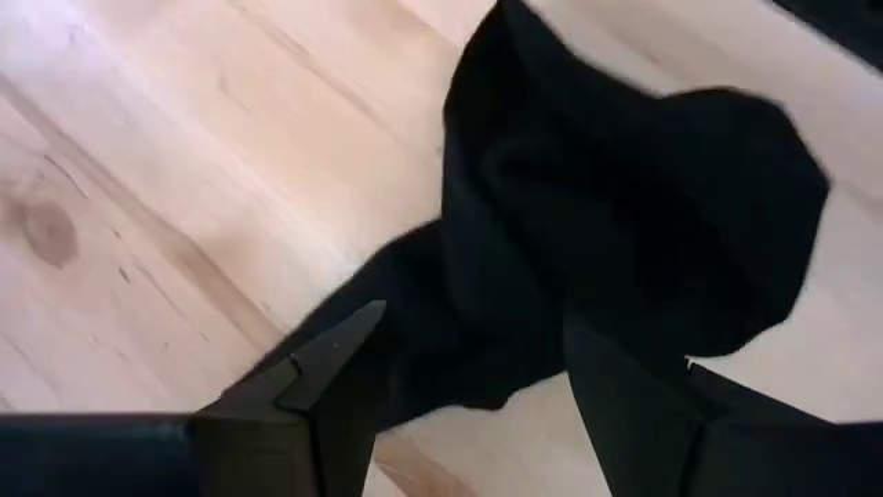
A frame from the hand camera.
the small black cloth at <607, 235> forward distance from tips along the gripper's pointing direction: 0.047 m
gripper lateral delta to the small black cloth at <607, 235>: right: 0.045 m
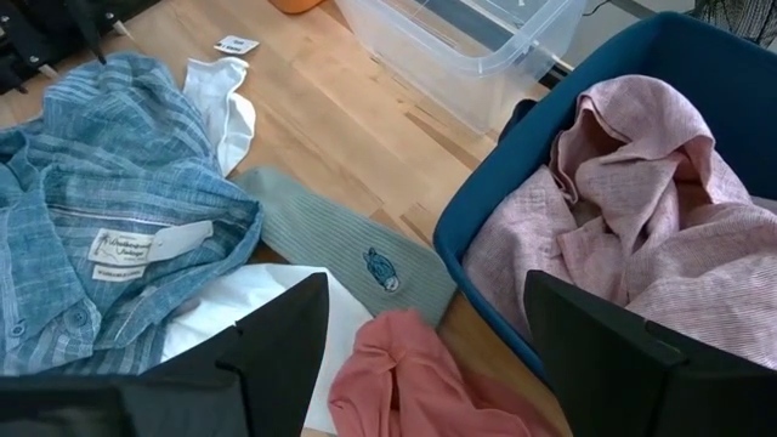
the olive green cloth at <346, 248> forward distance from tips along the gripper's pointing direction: 0.254 m
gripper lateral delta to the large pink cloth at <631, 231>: right: 0.142 m
